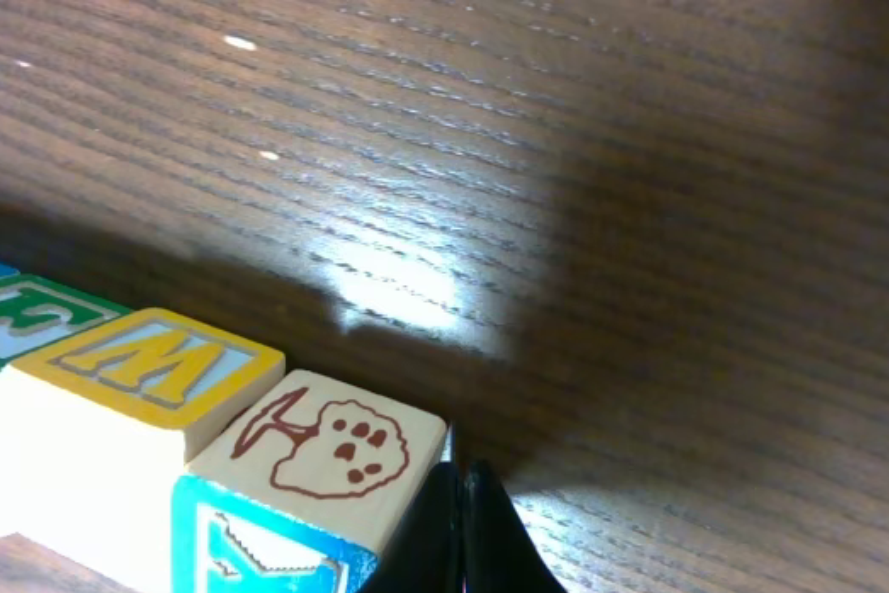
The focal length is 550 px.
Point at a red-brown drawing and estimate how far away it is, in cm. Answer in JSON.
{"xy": [347, 457], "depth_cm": 8.3}
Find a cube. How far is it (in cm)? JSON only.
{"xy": [136, 389], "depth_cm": 8.2}
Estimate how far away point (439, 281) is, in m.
0.09
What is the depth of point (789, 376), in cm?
8.1
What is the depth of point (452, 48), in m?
0.08
